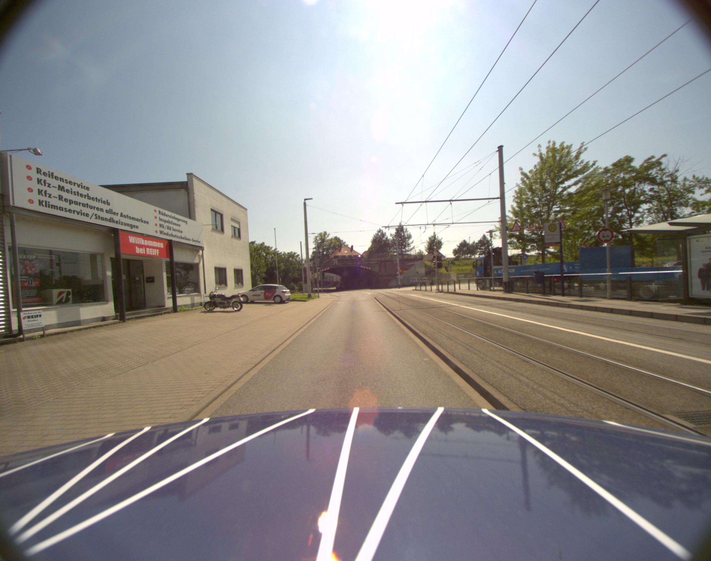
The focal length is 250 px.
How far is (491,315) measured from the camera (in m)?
9.03

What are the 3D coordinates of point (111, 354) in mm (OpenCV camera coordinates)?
(-6240, 1798, 6351)

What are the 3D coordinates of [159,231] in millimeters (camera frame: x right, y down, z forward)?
(-10029, -2643, 12681)

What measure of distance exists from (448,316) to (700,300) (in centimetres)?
705

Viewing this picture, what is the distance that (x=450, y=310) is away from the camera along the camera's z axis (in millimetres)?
11068

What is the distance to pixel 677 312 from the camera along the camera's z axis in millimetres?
6784

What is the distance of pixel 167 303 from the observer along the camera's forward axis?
13.4 meters

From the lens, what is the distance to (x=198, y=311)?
14789 mm

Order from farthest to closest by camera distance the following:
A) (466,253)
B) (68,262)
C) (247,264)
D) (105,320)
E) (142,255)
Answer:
(466,253), (247,264), (68,262), (142,255), (105,320)

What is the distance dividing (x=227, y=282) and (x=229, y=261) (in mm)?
1760

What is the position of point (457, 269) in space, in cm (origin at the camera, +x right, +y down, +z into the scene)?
(2409, -329, 5957)

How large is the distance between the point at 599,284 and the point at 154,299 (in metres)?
22.6

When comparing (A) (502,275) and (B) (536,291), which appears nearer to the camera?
(B) (536,291)

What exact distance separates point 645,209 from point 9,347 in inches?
2318

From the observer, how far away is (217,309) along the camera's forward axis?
14.2m

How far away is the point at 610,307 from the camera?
8207 mm

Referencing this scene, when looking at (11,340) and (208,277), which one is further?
(208,277)

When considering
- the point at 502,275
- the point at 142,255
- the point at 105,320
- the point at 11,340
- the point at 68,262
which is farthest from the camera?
the point at 502,275

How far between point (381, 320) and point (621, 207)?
40.1 metres

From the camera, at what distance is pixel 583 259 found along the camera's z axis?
40.8ft

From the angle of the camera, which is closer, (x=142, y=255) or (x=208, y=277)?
(x=142, y=255)

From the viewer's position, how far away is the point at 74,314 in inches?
354

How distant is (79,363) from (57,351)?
6.94 feet
